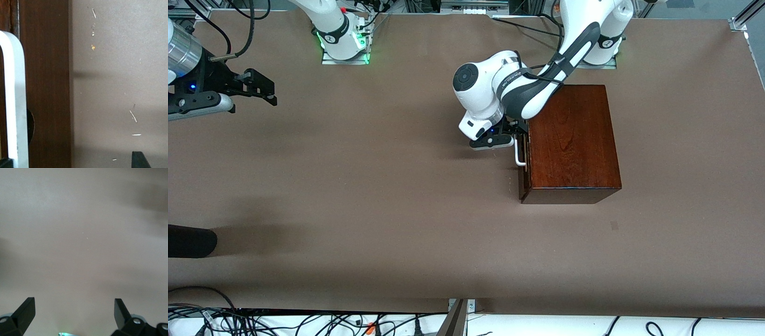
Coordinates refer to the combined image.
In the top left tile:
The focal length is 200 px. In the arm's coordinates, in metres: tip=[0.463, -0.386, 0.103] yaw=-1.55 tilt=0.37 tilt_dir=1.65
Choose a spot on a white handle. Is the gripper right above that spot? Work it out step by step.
White handle: at (16, 98)
Where the gripper would land: (108, 116)
Gap right in the picture ≈ -0.020 m
Gap up in the picture ≈ 0.053 m
Picture right, in the arm's axes = (cos(yaw), sin(yaw)) = (cos(-1.55), sin(-1.55)) = (0.021, -1.000)
Picture up, in the arm's axes = (-sin(yaw), cos(yaw)) = (1.000, 0.021)
Move = gap right * picture right + gap up * picture up = -0.020 * (0.021, -1.000) + 0.053 * (1.000, 0.021) = (0.053, 0.021) m
Target = tip + move = (0.463, -0.386) + (0.053, 0.021) = (0.516, -0.365) m
Length of the move = sqrt(0.053^2 + 0.021^2) = 0.057 m
Lined up (within 0.02 m)? 0.057 >= 0.02, so no
